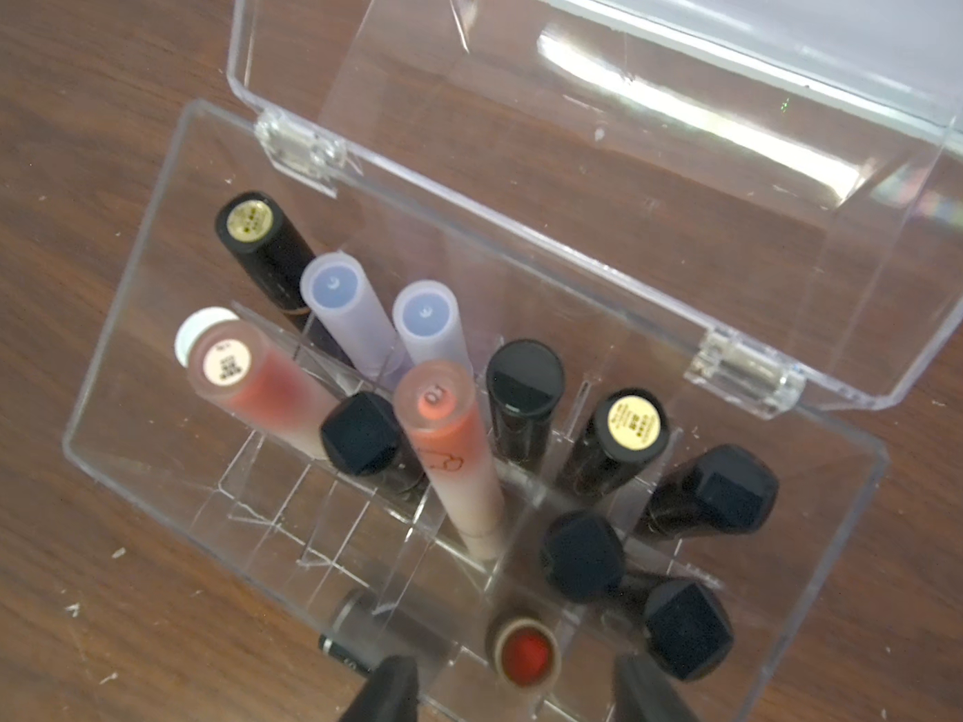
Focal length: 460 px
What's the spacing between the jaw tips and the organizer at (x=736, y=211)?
About 0.243 m
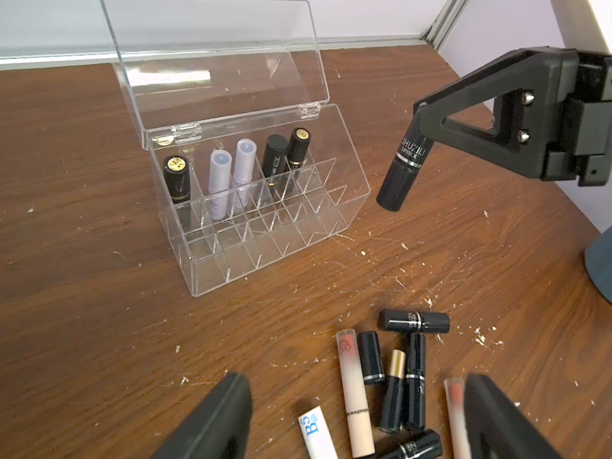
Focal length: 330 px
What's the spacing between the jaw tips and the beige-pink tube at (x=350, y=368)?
About 0.217 m
